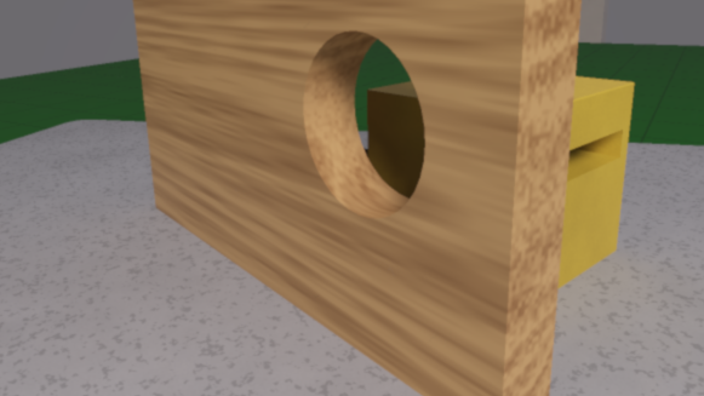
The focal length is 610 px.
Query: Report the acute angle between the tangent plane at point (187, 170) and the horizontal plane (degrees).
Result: around 90°
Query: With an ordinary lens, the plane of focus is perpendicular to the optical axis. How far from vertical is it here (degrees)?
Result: around 20°
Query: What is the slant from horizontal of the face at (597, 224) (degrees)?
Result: around 90°
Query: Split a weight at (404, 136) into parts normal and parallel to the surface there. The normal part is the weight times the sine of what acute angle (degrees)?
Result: around 0°
